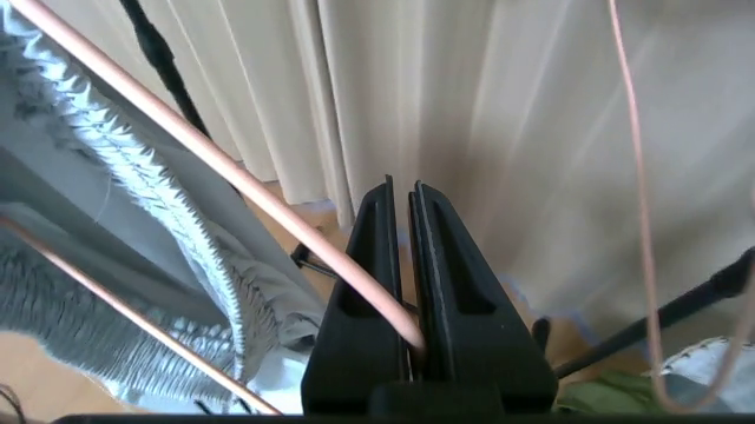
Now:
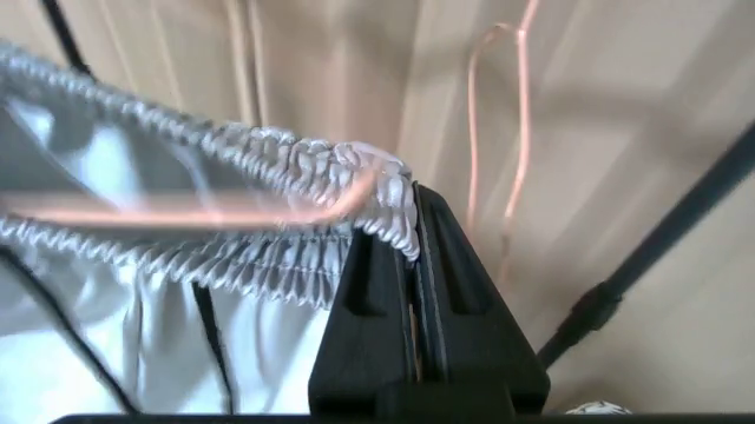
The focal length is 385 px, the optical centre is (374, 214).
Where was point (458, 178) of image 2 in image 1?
[564, 111]
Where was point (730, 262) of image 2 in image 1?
out of view
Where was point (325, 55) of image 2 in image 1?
out of view
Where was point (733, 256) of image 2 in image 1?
out of view
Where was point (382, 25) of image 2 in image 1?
out of view
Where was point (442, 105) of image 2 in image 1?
[552, 26]
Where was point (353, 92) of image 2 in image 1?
[442, 21]
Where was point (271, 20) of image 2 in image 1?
out of view
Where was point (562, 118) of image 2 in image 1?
[722, 28]
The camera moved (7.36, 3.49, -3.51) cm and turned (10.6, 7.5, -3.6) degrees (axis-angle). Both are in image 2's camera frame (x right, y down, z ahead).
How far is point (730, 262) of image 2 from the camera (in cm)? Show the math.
Match in image 1: out of view, so can't triangulate
Depth by eye ≈ 58.9 cm
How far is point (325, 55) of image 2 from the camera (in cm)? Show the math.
Match in image 1: out of view, so can't triangulate
Depth by eye ≈ 63.6 cm
